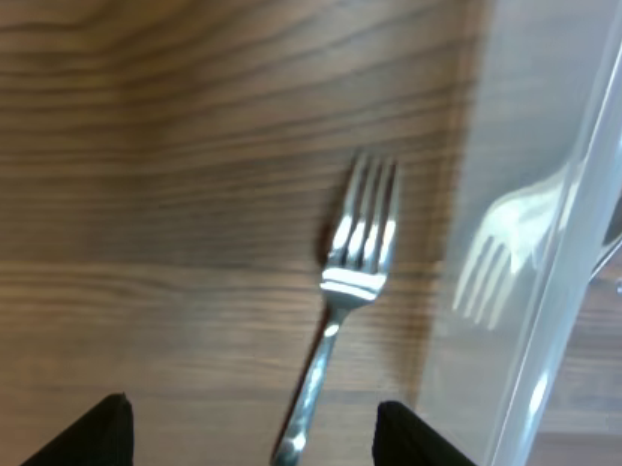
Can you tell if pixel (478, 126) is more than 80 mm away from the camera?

yes

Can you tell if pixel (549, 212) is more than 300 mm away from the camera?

no

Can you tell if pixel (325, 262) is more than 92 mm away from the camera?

yes

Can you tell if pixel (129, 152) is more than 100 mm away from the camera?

yes

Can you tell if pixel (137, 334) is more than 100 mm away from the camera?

yes

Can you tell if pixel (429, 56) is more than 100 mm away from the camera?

yes

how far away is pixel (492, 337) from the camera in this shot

235 mm

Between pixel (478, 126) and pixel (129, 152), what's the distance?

135 mm

